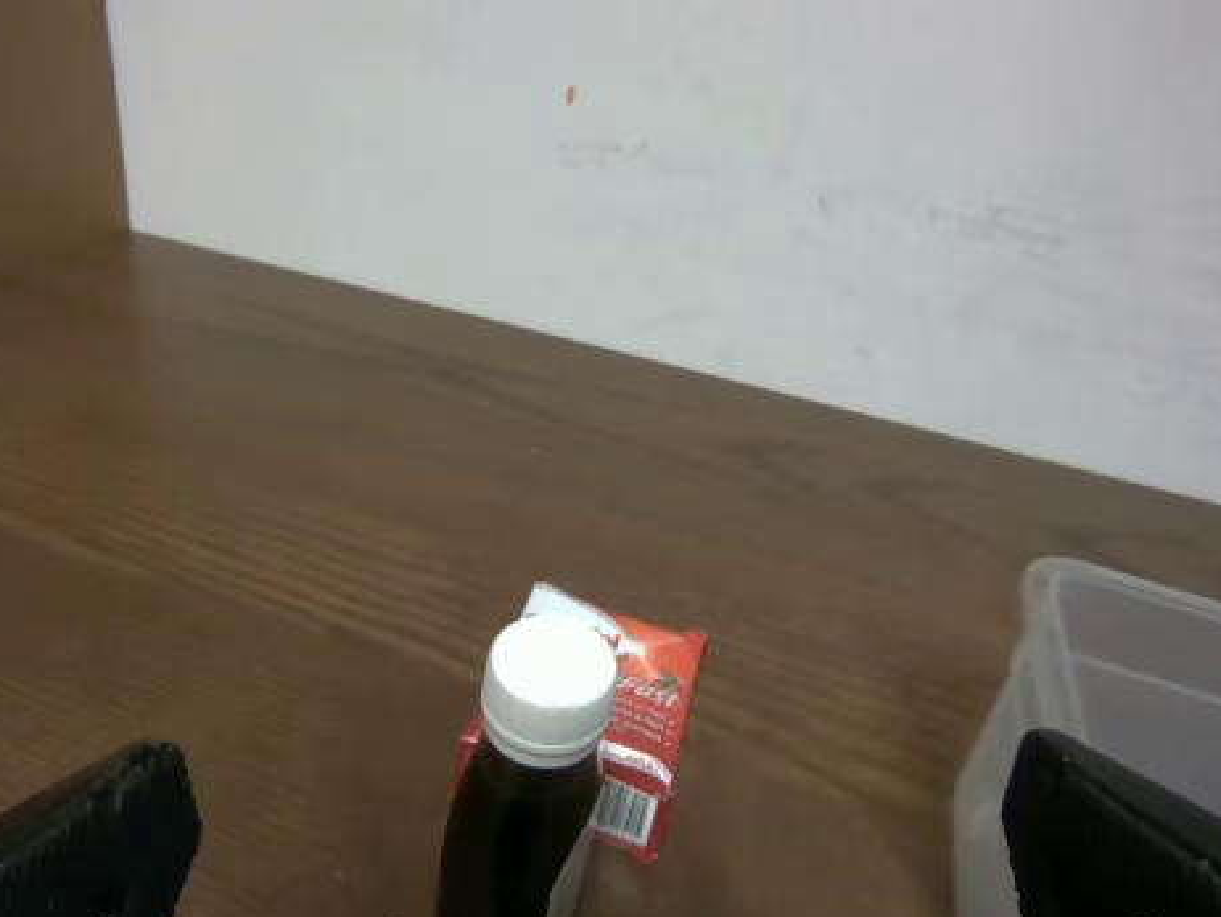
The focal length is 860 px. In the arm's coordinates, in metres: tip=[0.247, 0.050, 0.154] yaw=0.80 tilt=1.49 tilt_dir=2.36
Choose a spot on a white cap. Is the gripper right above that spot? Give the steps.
White cap: at (548, 696)
Where the gripper would land: below the picture
Offset right in the picture ≈ 0.002 m
Offset up in the picture ≈ 0.071 m
Picture right, in the arm's axes = (cos(yaw), sin(yaw)) = (cos(0.80), sin(0.80)) = (0.697, 0.717)
Picture up, in the arm's axes = (-sin(yaw), cos(yaw)) = (-0.717, 0.697)
Move = offset right · picture right + offset up · picture up = 0.002 · (0.697, 0.717) + 0.071 · (-0.717, 0.697) = (-0.050, 0.051) m
Goal = tip + move = (0.247, 0.050) + (-0.050, 0.051) = (0.197, 0.101) m
Distance to move = √((-0.050)² + 0.051²) = 0.071 m
Lined up (within 0.02 m)? 0.071 ≥ 0.02, so no
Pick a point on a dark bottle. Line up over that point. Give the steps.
Dark bottle: at (516, 828)
Where the gripper would land: below the picture
Offset right in the picture ≈ 0.001 m
Offset up in the picture ≈ 0.062 m
Picture right, in the arm's axes = (cos(yaw), sin(yaw)) = (cos(0.80), sin(0.80)) = (0.697, 0.717)
Picture up, in the arm's axes = (-sin(yaw), cos(yaw)) = (-0.717, 0.697)
Move = offset right · picture right + offset up · picture up = 0.001 · (0.697, 0.717) + 0.062 · (-0.717, 0.697) = (-0.044, 0.044) m
Goal = tip + move = (0.247, 0.050) + (-0.044, 0.044) = (0.203, 0.094) m
Distance to move = √((-0.044)² + 0.044²) = 0.062 m
Already lined up (within 0.02 m)? 0.062 ≥ 0.02, so no
